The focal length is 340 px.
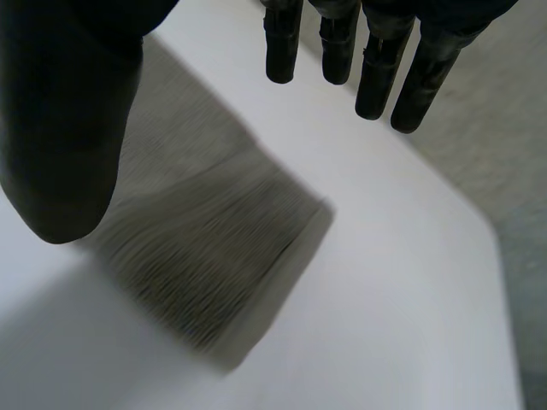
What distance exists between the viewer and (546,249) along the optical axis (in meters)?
0.60

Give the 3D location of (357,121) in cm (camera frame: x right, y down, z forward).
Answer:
(14.5, -13.4, 56.0)

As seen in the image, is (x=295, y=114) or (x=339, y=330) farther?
(x=295, y=114)

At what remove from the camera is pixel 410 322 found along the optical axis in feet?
1.08

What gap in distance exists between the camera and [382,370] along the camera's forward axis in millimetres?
277

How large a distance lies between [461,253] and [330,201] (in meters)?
0.24

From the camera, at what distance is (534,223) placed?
59.1 centimetres

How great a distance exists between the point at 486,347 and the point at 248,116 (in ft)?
1.29

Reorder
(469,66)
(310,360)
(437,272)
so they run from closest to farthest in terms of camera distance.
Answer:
(310,360), (437,272), (469,66)

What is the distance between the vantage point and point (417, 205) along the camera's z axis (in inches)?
19.46

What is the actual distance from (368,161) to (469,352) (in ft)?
0.89

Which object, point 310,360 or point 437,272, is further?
point 437,272

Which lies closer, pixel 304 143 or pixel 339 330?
pixel 339 330

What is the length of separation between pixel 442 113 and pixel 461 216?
0.18m

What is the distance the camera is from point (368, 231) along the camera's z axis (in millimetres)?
383

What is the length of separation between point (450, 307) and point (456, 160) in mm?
317

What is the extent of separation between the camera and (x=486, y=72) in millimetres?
523

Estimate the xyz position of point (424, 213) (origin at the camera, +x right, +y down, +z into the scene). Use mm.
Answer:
(225, 16, 491)

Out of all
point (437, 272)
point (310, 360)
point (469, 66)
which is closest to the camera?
point (310, 360)

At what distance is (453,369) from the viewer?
0.33 m

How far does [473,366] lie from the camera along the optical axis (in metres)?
0.35

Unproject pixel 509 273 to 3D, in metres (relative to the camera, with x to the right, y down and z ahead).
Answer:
(0.465, 0.139, 0.648)

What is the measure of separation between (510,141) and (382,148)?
0.698 feet
